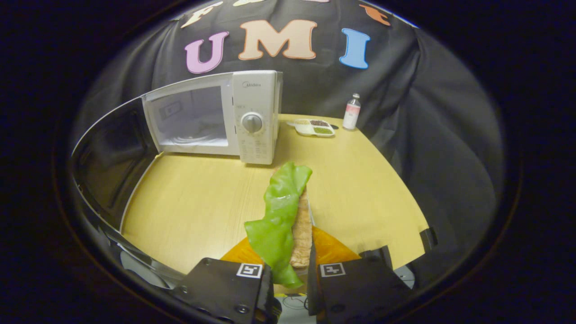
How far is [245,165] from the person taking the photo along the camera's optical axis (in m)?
0.383

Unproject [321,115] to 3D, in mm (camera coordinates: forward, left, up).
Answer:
(732, -177, 302)

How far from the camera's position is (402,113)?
66.5 centimetres

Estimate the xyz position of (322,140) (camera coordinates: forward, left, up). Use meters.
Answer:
(0.527, -0.126, 0.106)

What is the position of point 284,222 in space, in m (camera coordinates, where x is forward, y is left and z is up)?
(0.102, 0.004, -0.049)

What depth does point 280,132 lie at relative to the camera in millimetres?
544

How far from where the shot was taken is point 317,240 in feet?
0.346

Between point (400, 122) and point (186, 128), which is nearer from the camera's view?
point (186, 128)

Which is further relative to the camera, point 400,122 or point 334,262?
point 400,122

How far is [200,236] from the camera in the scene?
0.206 meters

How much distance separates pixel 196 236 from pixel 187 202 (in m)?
0.101

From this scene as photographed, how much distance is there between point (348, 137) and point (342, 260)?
1.910ft

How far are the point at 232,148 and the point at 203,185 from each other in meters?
0.138

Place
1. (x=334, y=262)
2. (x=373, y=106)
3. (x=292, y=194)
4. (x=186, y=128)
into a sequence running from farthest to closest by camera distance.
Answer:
(x=373, y=106), (x=186, y=128), (x=292, y=194), (x=334, y=262)

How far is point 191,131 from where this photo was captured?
37.0 centimetres

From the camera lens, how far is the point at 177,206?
9.72 inches

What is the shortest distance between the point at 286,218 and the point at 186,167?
394 mm

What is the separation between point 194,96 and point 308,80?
54.2cm

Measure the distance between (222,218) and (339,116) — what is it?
2.509 ft

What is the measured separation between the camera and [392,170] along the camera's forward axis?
0.413 metres

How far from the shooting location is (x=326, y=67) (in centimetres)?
54.1

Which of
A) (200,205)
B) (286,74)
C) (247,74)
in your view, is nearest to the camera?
(247,74)

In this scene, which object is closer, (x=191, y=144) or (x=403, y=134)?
(x=191, y=144)
